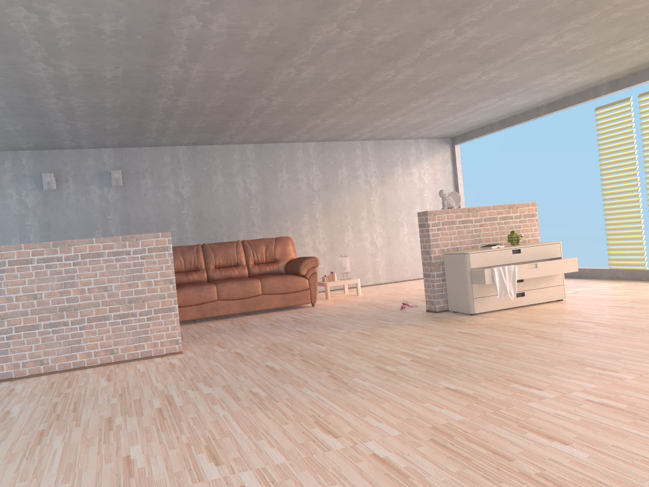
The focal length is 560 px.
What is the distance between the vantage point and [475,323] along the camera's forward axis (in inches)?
195

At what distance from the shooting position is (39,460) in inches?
99.8

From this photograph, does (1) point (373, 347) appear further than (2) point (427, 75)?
No

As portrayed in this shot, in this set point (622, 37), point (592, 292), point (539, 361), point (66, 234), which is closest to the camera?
point (539, 361)

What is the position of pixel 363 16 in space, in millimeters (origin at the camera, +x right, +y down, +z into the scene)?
(286, -1667, 4124)

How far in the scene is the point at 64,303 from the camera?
454cm

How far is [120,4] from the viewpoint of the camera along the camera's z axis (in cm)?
355

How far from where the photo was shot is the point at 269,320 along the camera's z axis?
6433 millimetres

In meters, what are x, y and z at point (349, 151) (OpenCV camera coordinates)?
(0.42, -1.55, 9.47)

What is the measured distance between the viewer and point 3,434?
2989 millimetres

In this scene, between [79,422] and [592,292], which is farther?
[592,292]

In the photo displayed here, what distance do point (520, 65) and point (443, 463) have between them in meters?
4.87

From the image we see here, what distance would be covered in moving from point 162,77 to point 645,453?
15.3 feet

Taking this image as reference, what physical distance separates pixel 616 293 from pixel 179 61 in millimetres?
4918

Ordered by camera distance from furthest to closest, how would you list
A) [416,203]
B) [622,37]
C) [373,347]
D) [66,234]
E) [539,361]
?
[416,203] → [66,234] → [622,37] → [373,347] → [539,361]

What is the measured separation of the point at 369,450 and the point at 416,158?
8.13 meters

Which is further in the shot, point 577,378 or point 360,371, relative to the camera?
point 360,371

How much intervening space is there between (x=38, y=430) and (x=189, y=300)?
12.4ft

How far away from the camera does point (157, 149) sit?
8.36m

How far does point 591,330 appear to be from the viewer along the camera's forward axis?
4193mm

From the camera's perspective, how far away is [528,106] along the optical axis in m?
7.98

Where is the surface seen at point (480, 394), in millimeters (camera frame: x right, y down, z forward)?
(800, 774, 2891)

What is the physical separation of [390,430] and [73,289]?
316 cm
